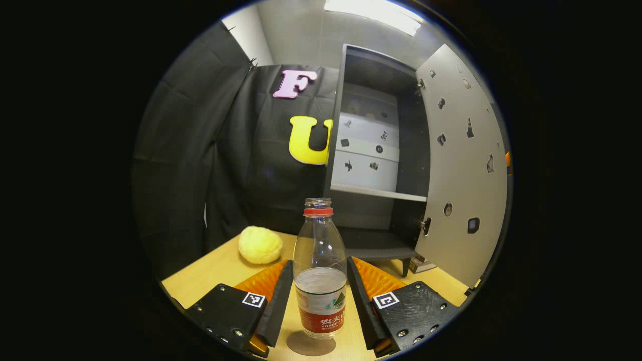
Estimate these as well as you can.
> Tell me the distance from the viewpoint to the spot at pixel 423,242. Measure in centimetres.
Roughly 37.5 cm
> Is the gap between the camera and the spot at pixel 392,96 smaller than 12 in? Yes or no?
No
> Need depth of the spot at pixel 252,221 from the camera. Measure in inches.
Roughly 32.9 in
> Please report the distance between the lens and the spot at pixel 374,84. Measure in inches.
Roughly 24.8 in
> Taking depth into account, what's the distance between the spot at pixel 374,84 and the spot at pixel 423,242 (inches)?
Roughly 31.9 in
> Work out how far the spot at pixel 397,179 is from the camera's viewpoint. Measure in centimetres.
Roughly 66.1 cm
